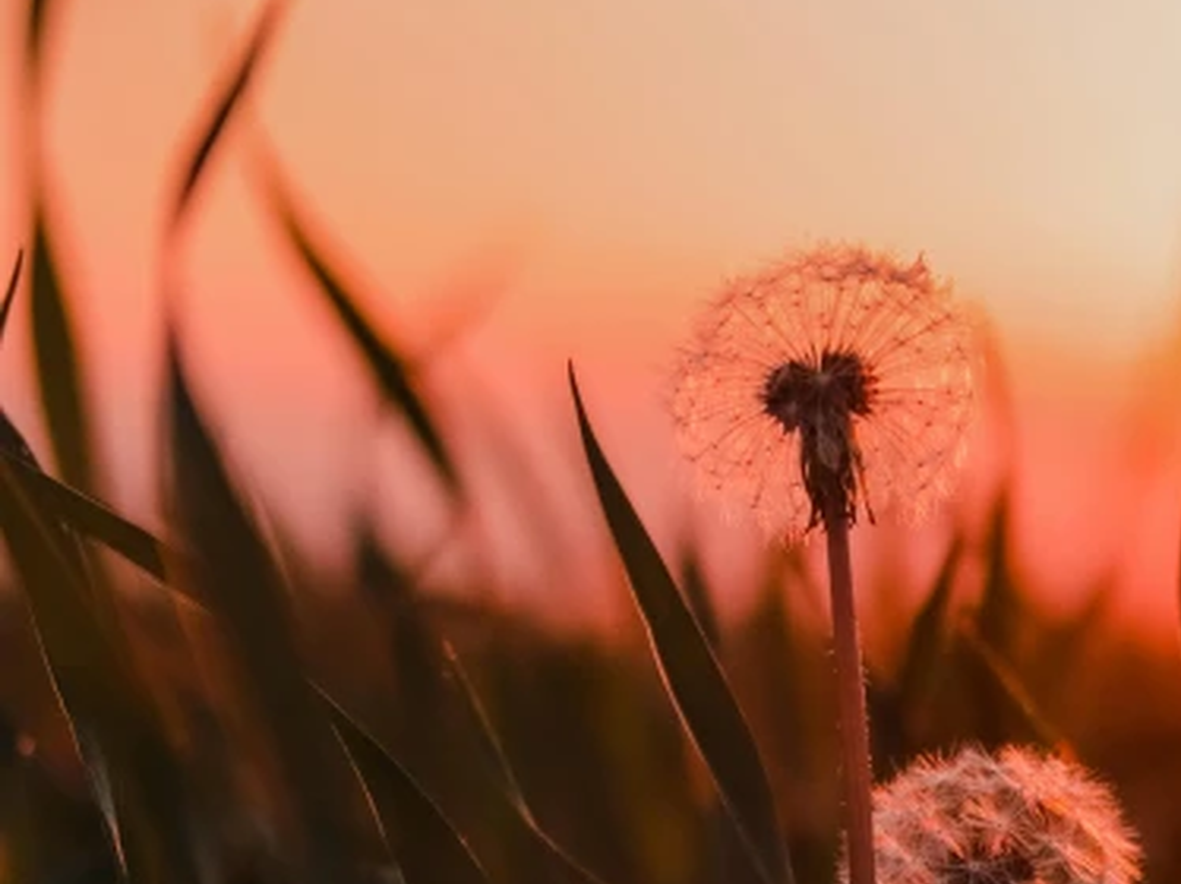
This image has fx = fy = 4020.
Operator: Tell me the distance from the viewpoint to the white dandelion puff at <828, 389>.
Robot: About 0.60 m
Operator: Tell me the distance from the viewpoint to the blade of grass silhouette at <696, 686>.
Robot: About 0.55 m
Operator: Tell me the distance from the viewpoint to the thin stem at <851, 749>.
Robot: About 0.54 m
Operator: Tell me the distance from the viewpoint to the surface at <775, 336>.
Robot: About 0.62 m
